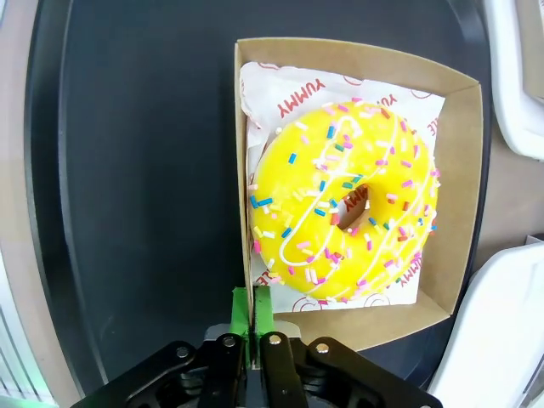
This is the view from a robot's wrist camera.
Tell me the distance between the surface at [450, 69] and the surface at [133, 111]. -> Looks like 149 millimeters.
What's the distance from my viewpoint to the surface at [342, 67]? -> About 120 millimeters.
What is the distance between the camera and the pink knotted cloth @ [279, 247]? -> I don't see the pink knotted cloth anywhere in the frame.
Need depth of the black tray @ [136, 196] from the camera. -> Around 137 millimeters.
